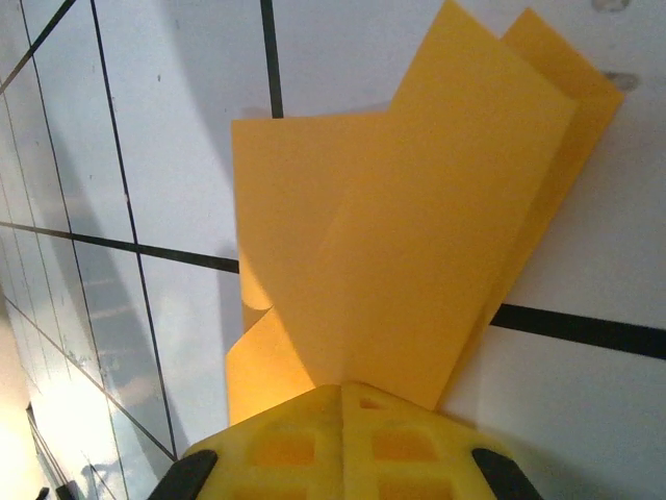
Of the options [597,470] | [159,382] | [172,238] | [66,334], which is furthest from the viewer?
[66,334]

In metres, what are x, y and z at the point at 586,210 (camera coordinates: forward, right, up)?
(0.053, 0.033, 0.006)

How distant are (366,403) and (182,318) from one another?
93mm

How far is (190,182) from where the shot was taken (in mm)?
125

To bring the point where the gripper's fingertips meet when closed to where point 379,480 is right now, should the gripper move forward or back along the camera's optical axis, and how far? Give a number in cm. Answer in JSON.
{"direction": "back", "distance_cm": 3.6}

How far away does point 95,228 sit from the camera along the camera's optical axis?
0.202m

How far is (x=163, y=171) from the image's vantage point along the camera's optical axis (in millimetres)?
136

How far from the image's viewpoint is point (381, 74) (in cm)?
7.1

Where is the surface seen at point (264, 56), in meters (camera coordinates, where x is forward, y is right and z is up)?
(0.090, -0.015, 0.044)

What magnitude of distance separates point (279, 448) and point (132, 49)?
132mm

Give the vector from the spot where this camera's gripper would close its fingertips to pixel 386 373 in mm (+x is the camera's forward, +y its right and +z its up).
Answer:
(-14, 8, 12)

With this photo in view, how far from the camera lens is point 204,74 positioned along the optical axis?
0.354 ft

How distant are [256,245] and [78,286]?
0.203 metres

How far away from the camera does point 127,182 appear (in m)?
0.160

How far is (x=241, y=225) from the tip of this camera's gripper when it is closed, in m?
0.050

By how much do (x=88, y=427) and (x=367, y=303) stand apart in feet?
1.092

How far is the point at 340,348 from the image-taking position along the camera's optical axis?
0.279 feet

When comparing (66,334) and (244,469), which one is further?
(66,334)

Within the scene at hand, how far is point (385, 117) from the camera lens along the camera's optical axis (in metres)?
0.067

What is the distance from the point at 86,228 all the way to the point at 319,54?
0.605 ft

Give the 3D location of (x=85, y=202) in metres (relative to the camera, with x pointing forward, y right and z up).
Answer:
(0.204, -0.124, 0.026)

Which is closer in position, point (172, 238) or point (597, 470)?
point (597, 470)

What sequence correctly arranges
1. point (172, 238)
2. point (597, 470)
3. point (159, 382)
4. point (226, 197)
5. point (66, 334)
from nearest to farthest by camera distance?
point (597, 470)
point (226, 197)
point (172, 238)
point (159, 382)
point (66, 334)

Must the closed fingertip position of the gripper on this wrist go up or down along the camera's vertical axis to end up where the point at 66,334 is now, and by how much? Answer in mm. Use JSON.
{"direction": "down", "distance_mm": 26}

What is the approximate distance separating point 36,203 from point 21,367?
40.8 centimetres

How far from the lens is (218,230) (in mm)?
119

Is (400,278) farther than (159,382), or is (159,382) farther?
(159,382)
